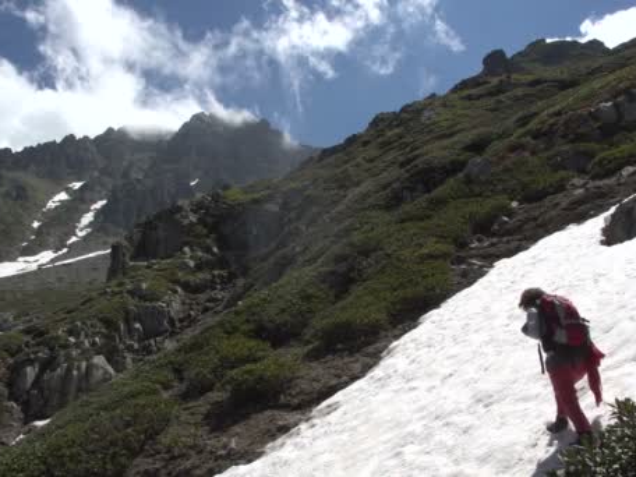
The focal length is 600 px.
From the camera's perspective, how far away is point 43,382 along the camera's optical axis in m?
38.7

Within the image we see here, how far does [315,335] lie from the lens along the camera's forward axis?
826 inches

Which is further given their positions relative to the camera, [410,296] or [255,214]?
[255,214]

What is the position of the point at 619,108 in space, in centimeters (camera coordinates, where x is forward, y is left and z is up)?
(3263, -1675, 723)

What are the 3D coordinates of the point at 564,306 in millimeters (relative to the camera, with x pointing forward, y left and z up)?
(8713, -3637, -999)

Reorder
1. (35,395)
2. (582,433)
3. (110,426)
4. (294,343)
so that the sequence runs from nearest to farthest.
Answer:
(582,433), (110,426), (294,343), (35,395)

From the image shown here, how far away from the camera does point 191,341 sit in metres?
25.9

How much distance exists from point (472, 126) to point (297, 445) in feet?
167

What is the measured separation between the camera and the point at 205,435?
54.0 ft

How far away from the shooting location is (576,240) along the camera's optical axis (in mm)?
19222

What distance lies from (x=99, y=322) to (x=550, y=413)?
137 ft

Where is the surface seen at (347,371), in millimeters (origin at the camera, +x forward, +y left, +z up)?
(17373, -878, -3883)

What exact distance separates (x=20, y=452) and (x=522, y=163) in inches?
1027

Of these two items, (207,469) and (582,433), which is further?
(207,469)

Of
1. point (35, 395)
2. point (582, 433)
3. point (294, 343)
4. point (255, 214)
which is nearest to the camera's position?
point (582, 433)

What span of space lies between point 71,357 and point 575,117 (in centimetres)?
3504

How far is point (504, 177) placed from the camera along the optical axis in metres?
30.8

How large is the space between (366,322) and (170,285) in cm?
3685

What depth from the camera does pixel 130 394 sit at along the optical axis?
851 inches

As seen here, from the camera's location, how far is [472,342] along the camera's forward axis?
14.9 metres

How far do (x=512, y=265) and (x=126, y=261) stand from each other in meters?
60.4

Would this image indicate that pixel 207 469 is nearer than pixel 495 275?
Yes

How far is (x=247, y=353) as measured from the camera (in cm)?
2113
